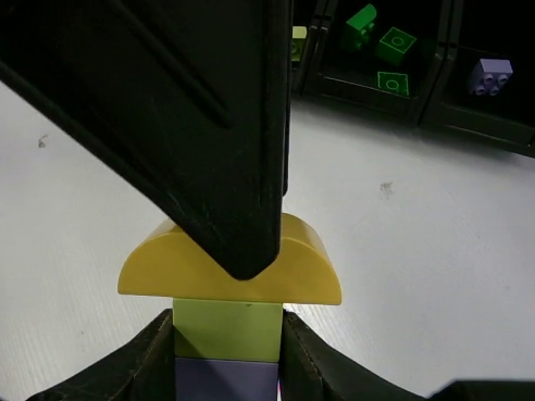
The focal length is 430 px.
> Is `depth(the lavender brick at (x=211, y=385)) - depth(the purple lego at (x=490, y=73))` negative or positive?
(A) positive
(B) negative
B
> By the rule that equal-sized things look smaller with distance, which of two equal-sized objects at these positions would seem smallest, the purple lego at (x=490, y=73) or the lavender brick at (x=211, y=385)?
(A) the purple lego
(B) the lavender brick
A
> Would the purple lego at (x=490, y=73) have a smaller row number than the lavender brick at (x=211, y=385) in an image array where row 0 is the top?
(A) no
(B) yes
B
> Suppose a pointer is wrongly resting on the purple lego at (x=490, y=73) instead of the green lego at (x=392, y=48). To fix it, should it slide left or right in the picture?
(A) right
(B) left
B
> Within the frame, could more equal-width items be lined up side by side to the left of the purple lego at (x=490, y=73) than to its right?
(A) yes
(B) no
A
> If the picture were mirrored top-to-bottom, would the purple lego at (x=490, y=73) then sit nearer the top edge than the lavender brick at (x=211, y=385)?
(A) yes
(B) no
B
